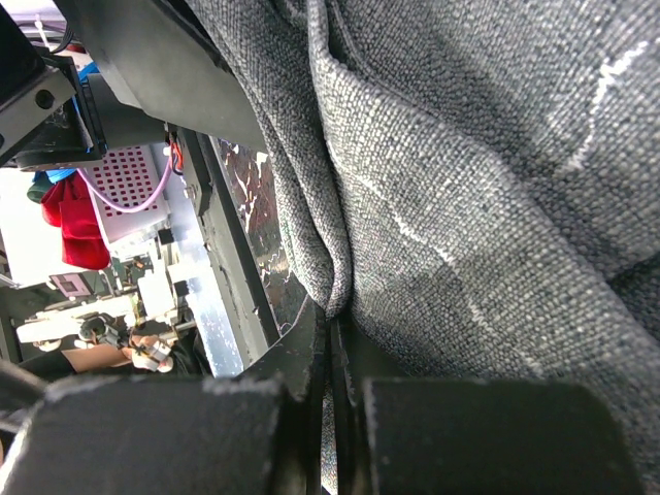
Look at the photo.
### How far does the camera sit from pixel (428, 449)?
1.2 inches

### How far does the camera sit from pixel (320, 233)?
4.4 inches

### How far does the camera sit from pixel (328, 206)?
4.1 inches

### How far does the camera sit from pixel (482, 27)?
2.7 inches

